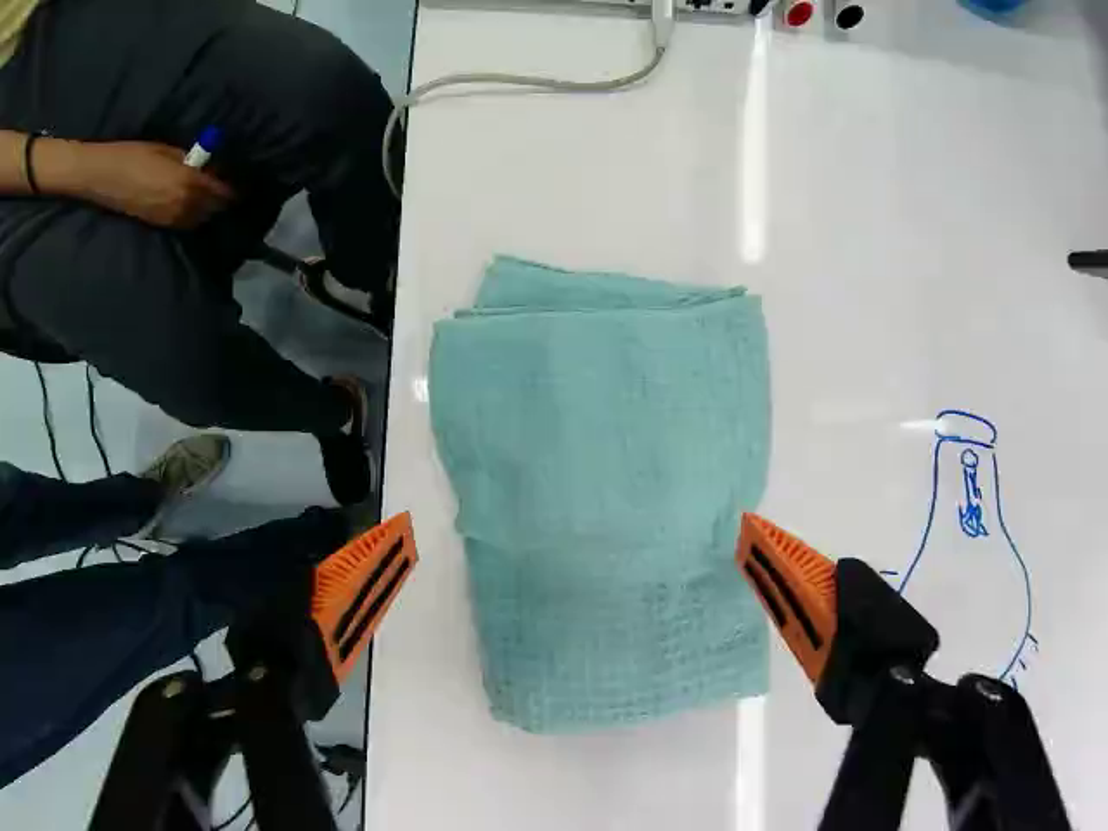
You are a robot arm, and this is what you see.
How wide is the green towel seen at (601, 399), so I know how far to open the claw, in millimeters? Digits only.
166
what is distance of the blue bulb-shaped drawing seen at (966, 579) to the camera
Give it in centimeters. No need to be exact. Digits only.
24
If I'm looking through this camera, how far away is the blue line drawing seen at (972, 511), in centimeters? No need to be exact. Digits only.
25
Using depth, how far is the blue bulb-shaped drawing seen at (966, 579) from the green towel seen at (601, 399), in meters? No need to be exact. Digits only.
0.25
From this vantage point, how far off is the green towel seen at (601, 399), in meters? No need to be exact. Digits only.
0.23
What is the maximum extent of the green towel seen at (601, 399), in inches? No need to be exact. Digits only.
10
